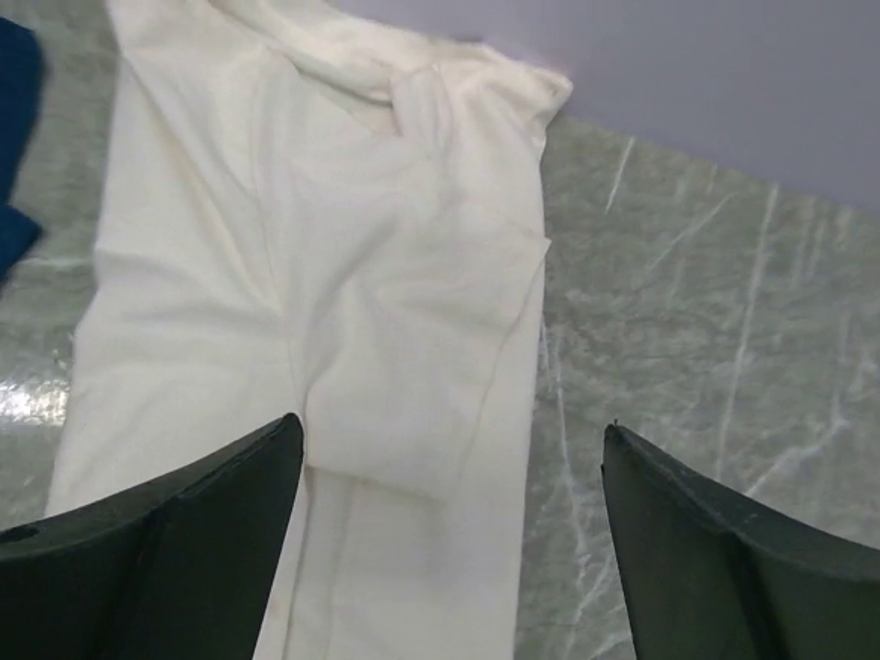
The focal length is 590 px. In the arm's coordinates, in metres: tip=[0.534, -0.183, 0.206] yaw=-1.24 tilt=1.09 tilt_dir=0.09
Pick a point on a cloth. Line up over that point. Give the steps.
Cloth: pixel (320, 249)
Where the gripper would land: (316, 443)
Gap right in the image: about -0.005 m
Gap up in the image: about 0.109 m
Image right, in the arm's axes = (cos(yaw), sin(yaw)) = (cos(-1.24), sin(-1.24)) = (0.325, -0.946)
Image up, in the arm's axes = (-sin(yaw), cos(yaw)) = (0.946, 0.325)
Move = gap right * image right + gap up * image up = -0.005 * (0.325, -0.946) + 0.109 * (0.946, 0.325) = (0.101, 0.040) m
Target = tip + move = (0.534, -0.183) + (0.101, 0.040) = (0.635, -0.143) m
Distance to move = sqrt(0.101^2 + 0.040^2) = 0.109 m
Lined up already (within 0.02 m)? 0.109 >= 0.02, so no
